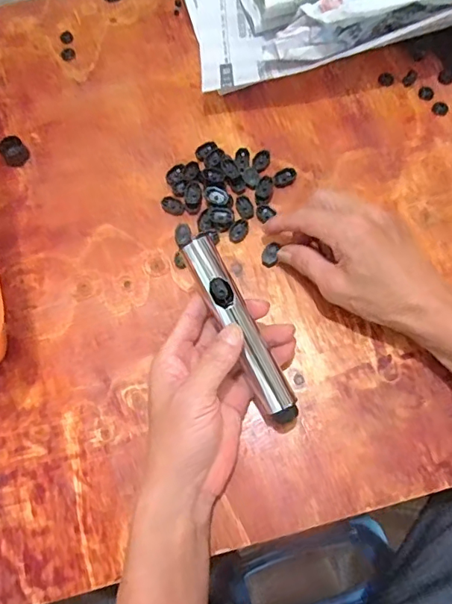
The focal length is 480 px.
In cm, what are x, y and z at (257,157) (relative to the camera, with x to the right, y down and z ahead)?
(3.0, -13.8, 46.4)

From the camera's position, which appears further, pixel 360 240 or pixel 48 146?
pixel 48 146

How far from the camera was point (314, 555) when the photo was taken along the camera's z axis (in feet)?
2.866

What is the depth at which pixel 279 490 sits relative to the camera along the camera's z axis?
369 millimetres

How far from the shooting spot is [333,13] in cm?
44.2

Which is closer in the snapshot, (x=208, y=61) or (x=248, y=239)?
(x=248, y=239)

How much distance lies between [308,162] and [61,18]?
32.7 centimetres

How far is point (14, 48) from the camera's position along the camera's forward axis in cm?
52.1

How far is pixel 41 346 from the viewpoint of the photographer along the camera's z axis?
1.357 feet

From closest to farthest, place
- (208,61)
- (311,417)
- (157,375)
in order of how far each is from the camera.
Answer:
(157,375), (311,417), (208,61)

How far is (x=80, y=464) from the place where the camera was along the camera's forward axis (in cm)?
38.2

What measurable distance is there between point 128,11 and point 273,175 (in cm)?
26.1

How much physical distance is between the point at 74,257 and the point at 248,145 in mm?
197

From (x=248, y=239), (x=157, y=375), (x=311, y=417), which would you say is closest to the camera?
(x=157, y=375)

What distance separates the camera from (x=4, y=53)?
0.520m

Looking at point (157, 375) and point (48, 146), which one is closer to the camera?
point (157, 375)

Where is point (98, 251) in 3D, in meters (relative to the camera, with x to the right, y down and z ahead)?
(-0.117, -0.047, 0.441)

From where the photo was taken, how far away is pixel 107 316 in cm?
42.2

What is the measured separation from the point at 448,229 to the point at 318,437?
21.8 centimetres

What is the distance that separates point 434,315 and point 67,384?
0.964 feet

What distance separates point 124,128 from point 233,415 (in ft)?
0.993

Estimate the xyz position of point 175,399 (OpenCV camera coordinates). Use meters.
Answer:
(-0.034, 0.066, 0.327)

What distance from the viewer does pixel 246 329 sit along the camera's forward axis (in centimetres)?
36.1
